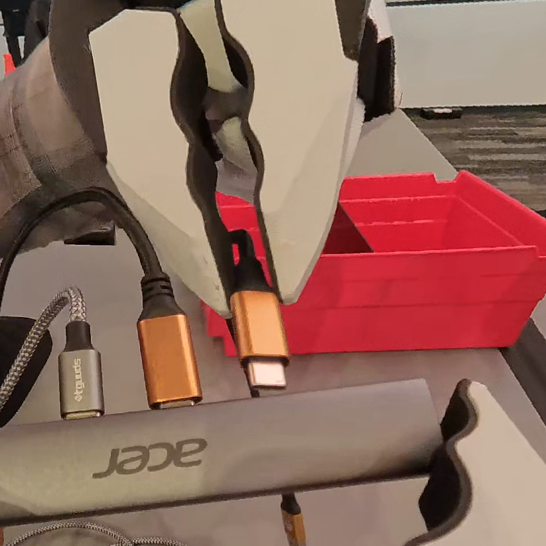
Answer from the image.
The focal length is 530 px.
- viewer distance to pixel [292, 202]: 5.4 inches
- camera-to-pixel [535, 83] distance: 208.4 inches
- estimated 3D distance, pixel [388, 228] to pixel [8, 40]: 138.8 inches
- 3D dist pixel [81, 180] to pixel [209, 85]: 5.6 inches
